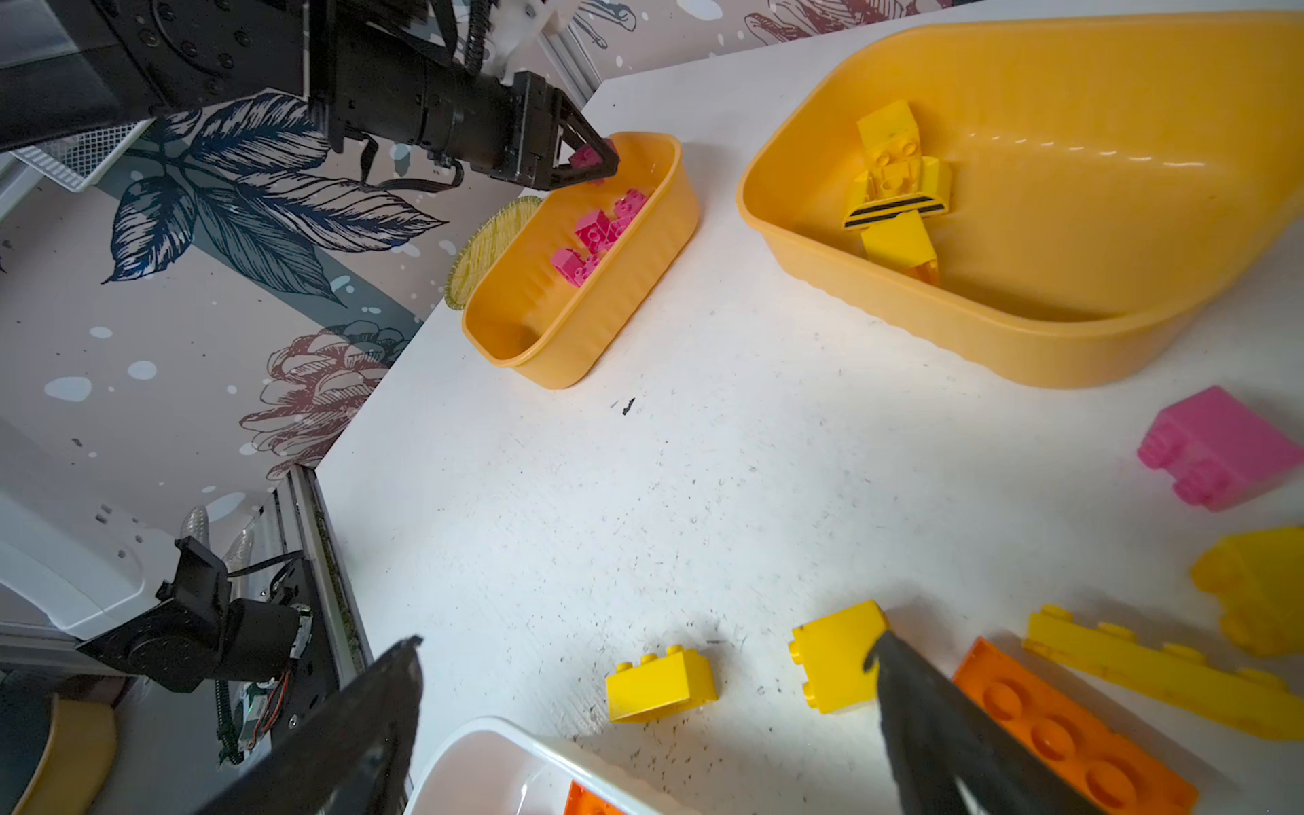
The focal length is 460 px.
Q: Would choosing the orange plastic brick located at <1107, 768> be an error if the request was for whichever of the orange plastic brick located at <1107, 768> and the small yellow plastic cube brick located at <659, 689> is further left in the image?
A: Yes
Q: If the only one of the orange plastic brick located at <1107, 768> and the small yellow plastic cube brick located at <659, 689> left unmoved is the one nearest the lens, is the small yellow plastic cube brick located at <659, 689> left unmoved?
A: No
